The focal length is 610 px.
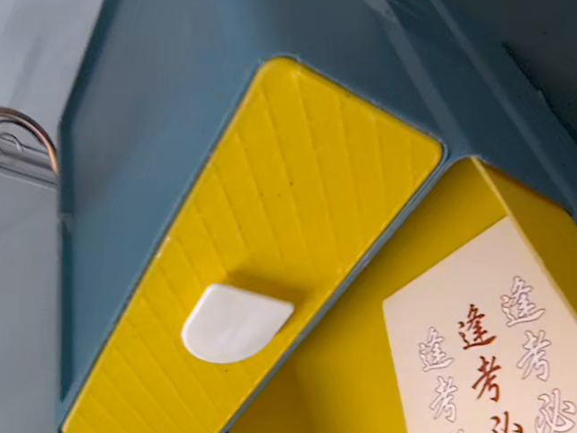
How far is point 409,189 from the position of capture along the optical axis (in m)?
0.21

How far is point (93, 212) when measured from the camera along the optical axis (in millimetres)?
273

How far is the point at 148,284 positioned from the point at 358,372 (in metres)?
0.14

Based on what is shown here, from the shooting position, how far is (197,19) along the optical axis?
0.22 meters

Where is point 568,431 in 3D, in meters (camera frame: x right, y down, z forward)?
(0.104, 0.074, 0.212)

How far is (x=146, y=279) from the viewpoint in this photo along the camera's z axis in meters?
0.21

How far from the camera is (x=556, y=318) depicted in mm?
226

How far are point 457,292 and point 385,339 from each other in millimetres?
47

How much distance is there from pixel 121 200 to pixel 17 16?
0.52m

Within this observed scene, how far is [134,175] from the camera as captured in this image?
0.781 ft

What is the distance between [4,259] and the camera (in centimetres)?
82.7

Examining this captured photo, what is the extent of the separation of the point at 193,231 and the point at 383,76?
0.259 ft

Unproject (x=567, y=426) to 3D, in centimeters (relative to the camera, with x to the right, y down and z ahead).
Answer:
(10.4, 7.3, 21.3)

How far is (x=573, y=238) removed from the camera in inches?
8.66

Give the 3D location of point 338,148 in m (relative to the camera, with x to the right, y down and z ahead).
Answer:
(0.016, -0.018, 0.195)

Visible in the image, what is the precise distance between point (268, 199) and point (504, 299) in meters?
0.11

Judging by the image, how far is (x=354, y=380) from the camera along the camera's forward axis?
0.31m
